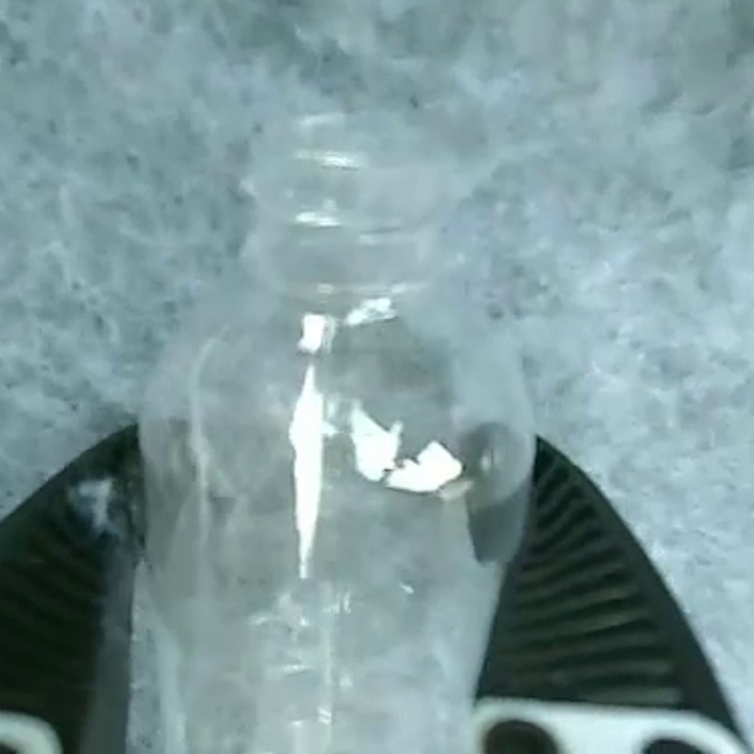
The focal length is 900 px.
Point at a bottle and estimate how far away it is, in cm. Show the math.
Position in the image: (337, 438)
Edge pixels: (141, 434), (532, 434)
Span in the image = 532 - 141 = 391 px
Actual span ≈ 4.7 cm
Distance from the camera = focal length · actual span / span in the image = 900 · 4.7 / 391 = 10.8 cm
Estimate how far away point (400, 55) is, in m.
0.094
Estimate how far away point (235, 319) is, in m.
0.104
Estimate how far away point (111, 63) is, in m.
0.096
